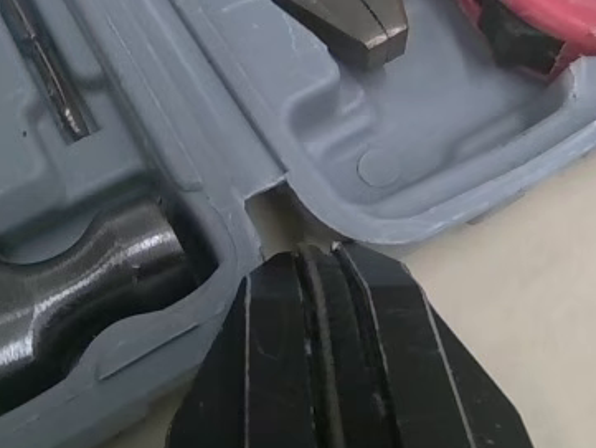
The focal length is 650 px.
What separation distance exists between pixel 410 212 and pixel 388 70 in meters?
0.040

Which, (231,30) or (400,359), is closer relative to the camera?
(400,359)

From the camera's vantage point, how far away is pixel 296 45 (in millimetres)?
114

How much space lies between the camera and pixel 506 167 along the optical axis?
0.111 m

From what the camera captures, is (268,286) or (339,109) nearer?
(268,286)

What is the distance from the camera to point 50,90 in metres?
0.114

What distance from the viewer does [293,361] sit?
0.217 feet

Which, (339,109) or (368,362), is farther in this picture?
(339,109)

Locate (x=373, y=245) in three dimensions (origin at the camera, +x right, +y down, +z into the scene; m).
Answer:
(0.012, 0.003, 0.106)

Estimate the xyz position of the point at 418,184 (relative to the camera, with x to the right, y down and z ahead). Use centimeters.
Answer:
(2.1, -0.7, 11.5)

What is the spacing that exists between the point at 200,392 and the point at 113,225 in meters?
0.044

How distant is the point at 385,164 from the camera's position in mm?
126

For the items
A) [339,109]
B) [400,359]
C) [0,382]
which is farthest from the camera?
[339,109]

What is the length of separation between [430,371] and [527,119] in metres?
0.075

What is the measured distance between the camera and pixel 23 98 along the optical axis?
0.364 feet

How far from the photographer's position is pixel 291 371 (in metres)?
0.065

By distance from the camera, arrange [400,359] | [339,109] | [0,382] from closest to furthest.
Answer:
[400,359] < [0,382] < [339,109]

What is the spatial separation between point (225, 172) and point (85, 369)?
0.036m

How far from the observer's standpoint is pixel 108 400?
93 millimetres

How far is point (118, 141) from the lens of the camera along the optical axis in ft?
0.361

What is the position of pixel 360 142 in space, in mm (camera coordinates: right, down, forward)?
(12, -16, 125)

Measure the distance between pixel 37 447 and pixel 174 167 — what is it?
1.77 inches
